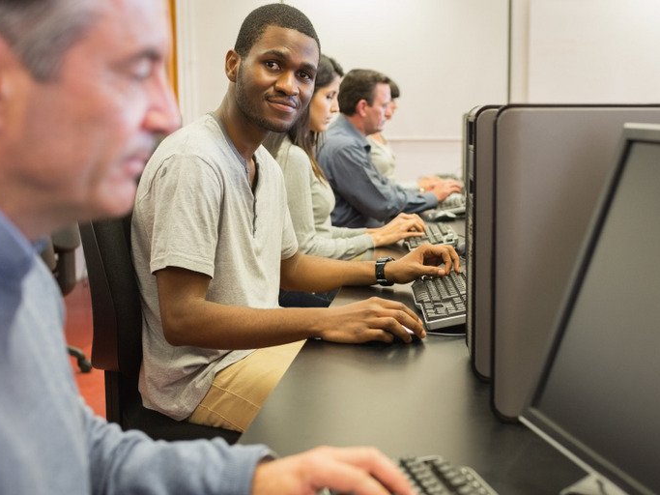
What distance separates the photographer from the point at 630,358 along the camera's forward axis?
69 cm

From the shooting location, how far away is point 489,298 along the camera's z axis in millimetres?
1010

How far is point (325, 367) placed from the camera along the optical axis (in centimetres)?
116

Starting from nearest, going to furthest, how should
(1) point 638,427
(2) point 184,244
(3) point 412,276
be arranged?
(1) point 638,427 → (2) point 184,244 → (3) point 412,276

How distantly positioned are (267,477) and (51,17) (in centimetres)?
42

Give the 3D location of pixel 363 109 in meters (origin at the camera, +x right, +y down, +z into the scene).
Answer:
(0.16, -0.66, 3.99)

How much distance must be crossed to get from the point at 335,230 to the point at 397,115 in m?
3.14

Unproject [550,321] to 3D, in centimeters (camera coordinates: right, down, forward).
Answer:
(25, 8, 92)

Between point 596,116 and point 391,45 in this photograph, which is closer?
point 596,116

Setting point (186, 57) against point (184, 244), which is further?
point (186, 57)

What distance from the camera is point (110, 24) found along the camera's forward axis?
1.75 feet

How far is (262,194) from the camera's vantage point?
64.4 inches

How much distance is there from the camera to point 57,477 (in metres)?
0.62

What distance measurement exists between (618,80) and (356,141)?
2.63 meters

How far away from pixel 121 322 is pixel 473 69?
4553 millimetres

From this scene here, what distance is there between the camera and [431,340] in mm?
1292

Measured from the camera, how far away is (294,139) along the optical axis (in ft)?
8.93

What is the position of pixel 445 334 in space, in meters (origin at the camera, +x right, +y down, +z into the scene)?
(0.19, 0.14, 1.32)

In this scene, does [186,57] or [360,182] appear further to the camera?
[186,57]

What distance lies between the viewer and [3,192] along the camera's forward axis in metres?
0.53

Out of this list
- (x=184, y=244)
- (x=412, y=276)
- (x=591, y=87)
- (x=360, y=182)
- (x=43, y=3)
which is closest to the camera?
(x=43, y=3)

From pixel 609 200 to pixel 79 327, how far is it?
3.46 m

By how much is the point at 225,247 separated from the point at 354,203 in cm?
182
